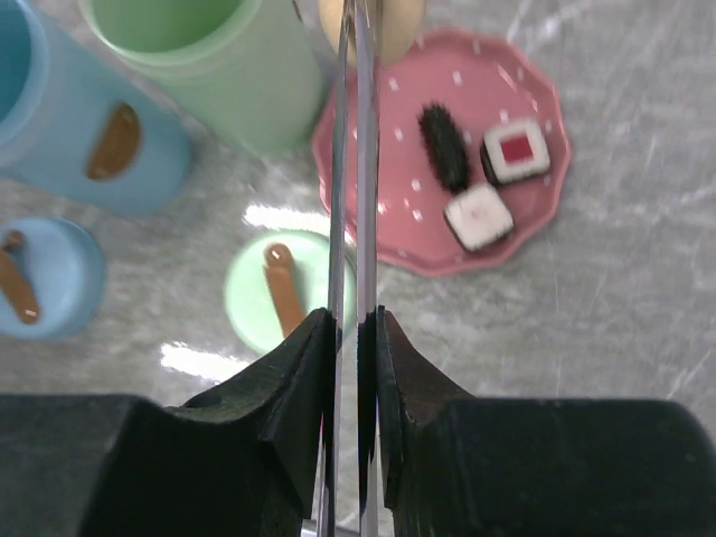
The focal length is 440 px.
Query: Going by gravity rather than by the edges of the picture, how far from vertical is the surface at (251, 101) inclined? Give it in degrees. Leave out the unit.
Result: 1
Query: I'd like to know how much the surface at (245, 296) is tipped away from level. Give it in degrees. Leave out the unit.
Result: 5
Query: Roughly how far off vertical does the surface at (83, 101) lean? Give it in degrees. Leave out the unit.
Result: 1
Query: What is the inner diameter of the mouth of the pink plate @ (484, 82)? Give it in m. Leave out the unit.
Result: 0.18
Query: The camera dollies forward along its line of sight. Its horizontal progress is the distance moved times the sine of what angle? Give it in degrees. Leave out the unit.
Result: 9
